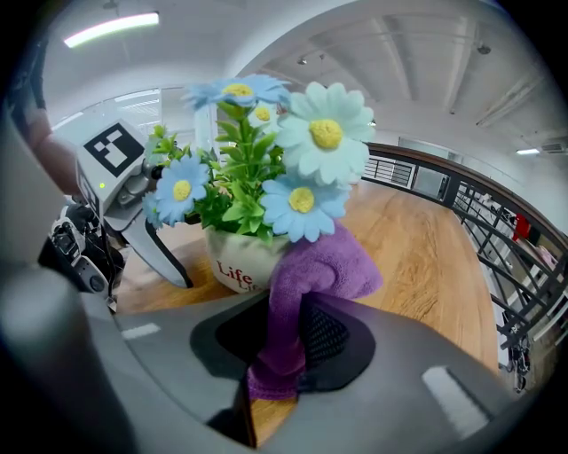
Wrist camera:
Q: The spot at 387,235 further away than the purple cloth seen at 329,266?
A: Yes
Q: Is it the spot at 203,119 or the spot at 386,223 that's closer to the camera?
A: It looks like the spot at 386,223 is nearer.
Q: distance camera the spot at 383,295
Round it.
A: That's 13 centimetres.
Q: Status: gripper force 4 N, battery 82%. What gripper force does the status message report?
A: The reported gripper force is 4 N.
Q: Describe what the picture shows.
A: A wide-angle view shows gripper jaws holding a cloth in front of a white flowerpot on a wooden surface, with another gripper bearing a black-and-white marker on the left and a dark railing on the right.
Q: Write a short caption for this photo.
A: A gripper holds a purple cloth beside a pot of artificial-looking flowers on a wooden table.
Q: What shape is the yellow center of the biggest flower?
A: Roughly round
